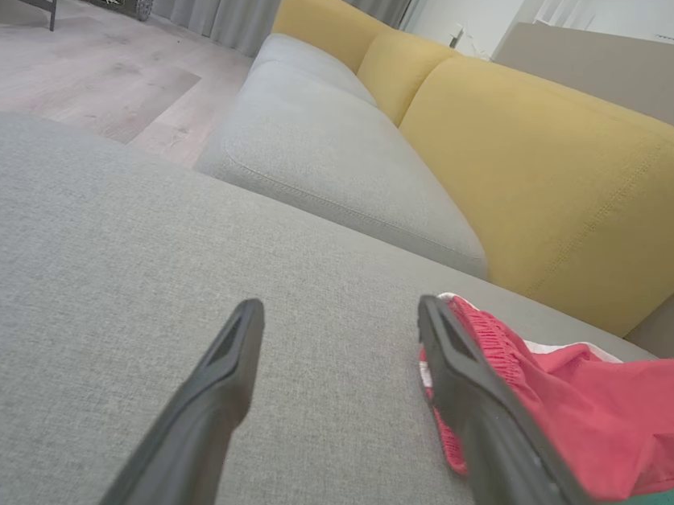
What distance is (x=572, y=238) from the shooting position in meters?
0.69

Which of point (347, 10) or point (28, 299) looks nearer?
point (28, 299)

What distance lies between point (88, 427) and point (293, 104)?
34.73 inches

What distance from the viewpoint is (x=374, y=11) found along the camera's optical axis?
341.2 centimetres

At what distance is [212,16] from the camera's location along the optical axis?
3307 mm

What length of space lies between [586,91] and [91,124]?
59.99 inches

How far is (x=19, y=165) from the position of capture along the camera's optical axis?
315 millimetres

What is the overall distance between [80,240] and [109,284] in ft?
0.16

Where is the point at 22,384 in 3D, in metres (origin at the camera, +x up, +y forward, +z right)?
(-0.061, 0.175, -0.146)

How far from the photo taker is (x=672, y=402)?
0.879 ft

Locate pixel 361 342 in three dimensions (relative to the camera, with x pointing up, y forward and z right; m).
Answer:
(-0.068, 0.295, 0.018)

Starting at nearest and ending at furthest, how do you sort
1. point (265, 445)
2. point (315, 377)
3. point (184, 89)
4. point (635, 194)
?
point (265, 445) → point (315, 377) → point (635, 194) → point (184, 89)

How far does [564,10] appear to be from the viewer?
1.66m

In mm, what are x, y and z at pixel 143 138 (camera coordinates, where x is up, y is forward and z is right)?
(374, 1305, -633)

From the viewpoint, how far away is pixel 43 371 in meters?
0.18

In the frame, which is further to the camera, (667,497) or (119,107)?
(119,107)

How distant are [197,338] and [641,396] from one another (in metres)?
0.31

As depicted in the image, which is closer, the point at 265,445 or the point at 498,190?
the point at 265,445

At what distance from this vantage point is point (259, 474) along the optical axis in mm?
187

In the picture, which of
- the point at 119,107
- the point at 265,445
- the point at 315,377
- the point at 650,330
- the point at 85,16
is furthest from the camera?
the point at 85,16

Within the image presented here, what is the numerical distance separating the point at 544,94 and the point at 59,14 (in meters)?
2.41

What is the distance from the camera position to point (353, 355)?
28.0cm

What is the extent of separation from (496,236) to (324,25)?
2.35 m
